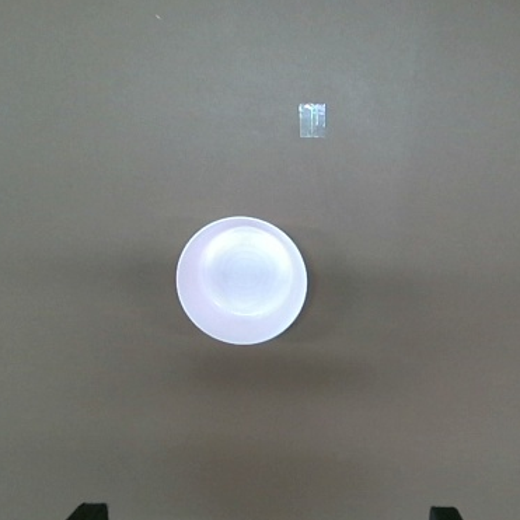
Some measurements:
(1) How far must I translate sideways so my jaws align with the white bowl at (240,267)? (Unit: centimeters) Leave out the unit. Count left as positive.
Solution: +5.5
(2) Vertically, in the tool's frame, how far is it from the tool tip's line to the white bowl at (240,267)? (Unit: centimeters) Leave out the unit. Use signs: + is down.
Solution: -7.3
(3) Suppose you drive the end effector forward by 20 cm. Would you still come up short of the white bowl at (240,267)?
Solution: Yes.
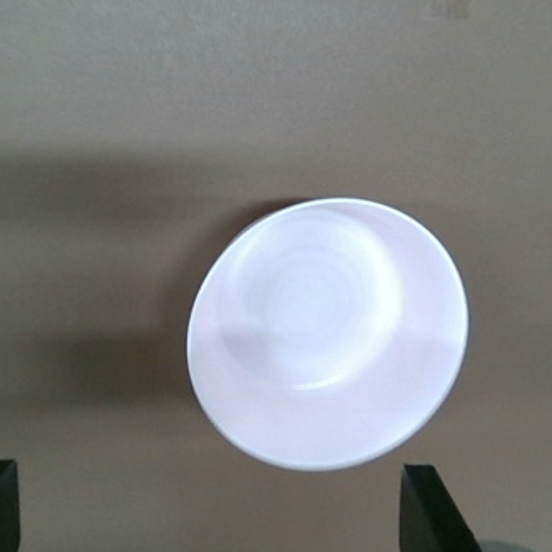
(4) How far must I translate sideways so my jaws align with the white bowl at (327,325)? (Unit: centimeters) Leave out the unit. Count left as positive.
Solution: -4.6
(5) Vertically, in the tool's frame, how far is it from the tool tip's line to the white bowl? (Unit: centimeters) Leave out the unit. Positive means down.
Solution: -0.3
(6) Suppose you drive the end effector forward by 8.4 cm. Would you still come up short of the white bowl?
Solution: Yes.
